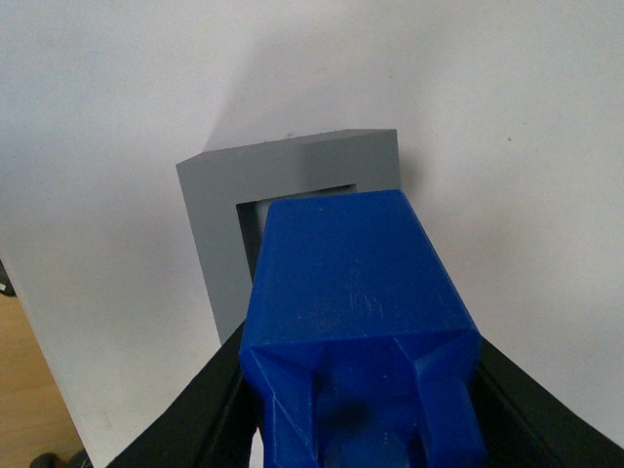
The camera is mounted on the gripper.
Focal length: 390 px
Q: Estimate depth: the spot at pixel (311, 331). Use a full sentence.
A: The range from the camera to the spot at pixel (311, 331) is 7 cm.
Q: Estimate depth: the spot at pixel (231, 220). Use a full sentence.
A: The range from the camera to the spot at pixel (231, 220) is 16 cm.
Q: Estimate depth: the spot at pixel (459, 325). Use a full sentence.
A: The range from the camera to the spot at pixel (459, 325) is 7 cm.
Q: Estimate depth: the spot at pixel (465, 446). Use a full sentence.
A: The range from the camera to the spot at pixel (465, 446) is 6 cm.
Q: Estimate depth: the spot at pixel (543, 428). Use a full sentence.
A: The range from the camera to the spot at pixel (543, 428) is 6 cm.
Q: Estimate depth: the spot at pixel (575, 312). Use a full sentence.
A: The range from the camera to the spot at pixel (575, 312) is 30 cm.
